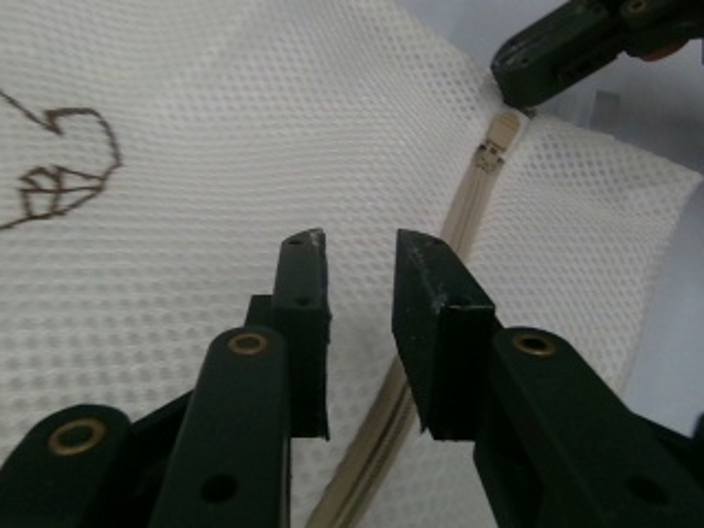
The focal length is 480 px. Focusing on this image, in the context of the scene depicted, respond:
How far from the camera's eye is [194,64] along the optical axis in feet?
0.536

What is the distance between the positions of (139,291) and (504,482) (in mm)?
103

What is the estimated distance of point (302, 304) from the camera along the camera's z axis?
0.265 feet

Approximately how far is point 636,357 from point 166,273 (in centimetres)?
17.5

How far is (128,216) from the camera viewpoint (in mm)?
136

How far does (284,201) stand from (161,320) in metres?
0.056

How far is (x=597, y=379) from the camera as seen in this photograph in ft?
0.219

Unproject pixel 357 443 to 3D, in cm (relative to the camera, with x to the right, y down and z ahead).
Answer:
(0.1, 4.3, 11.4)

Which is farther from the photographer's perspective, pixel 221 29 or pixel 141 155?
pixel 221 29

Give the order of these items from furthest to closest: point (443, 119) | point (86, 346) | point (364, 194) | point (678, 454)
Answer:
point (443, 119)
point (364, 194)
point (86, 346)
point (678, 454)

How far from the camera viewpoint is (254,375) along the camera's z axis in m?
0.065

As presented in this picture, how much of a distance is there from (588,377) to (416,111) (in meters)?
0.147

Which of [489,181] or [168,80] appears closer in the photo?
[168,80]

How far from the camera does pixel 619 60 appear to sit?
25.3 cm

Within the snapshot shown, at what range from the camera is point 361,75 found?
18.9 cm

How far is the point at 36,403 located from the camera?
10.2 centimetres

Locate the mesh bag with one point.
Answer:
[119, 331]

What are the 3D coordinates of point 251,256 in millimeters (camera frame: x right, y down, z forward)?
(-31, -2, 146)
